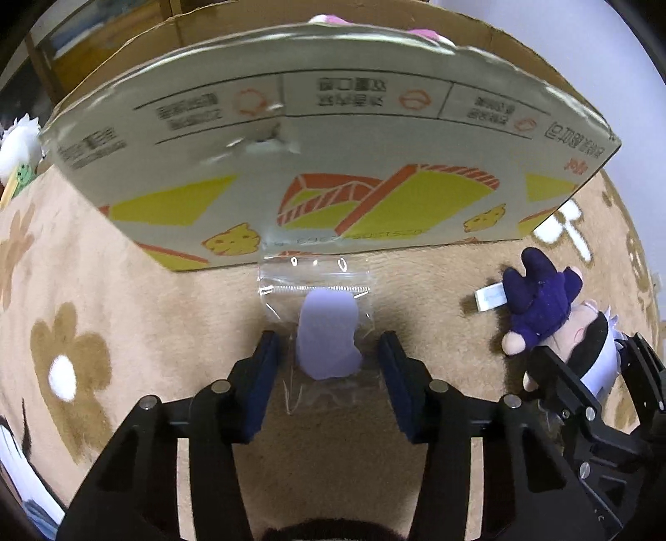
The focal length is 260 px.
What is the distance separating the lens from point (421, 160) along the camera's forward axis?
0.081 meters

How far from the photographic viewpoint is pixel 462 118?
0.062m

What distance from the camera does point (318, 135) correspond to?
68mm

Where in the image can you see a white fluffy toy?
(18, 143)

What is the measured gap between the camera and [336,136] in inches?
2.73

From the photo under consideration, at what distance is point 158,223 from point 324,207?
7.5 cm

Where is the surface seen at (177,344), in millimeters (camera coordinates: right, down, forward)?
(-87, 41, 124)

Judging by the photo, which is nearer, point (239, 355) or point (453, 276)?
point (239, 355)

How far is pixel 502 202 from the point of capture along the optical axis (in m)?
0.106

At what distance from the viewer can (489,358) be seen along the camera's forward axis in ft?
0.423

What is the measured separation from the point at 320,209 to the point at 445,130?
58 mm

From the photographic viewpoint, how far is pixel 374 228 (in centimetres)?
12.3

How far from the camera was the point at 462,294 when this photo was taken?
14.5 centimetres

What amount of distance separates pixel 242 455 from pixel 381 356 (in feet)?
0.297

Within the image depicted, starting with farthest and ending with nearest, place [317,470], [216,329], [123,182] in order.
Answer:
[216,329] → [317,470] → [123,182]

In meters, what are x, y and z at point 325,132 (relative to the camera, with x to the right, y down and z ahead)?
(-0.001, -0.041, 0.067)

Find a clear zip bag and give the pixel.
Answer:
[327, 337]

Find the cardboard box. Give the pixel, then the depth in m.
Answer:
(325, 166), 0.081 m

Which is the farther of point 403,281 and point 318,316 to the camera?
point 403,281

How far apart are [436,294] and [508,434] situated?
0.331ft
